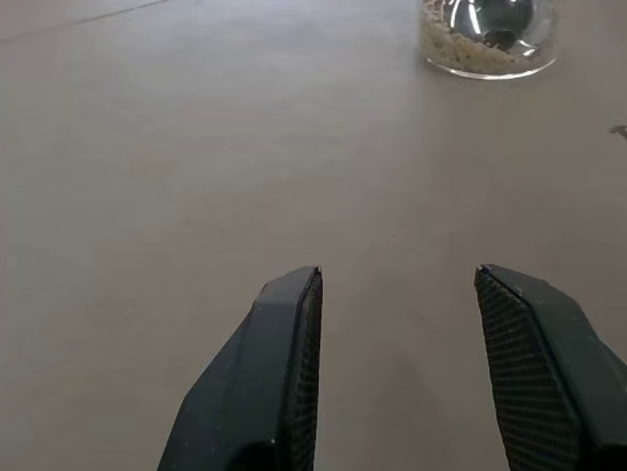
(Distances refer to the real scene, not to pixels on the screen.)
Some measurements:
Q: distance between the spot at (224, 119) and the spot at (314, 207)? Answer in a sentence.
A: The spot at (224, 119) and the spot at (314, 207) are 0.062 m apart.
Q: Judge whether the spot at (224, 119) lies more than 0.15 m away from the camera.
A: yes
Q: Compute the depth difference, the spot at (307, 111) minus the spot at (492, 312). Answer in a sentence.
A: The range offset of the spot at (307, 111) beyond the spot at (492, 312) is 0.121 m.
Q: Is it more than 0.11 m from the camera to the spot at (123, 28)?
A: yes
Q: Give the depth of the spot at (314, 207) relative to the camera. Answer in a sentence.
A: The estimated depth of the spot at (314, 207) from the camera is 0.172 m.
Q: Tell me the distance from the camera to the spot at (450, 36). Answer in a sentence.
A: The camera is separated from the spot at (450, 36) by 0.211 m.
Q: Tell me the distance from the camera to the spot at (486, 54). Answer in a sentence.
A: The distance from the camera to the spot at (486, 54) is 0.207 m.
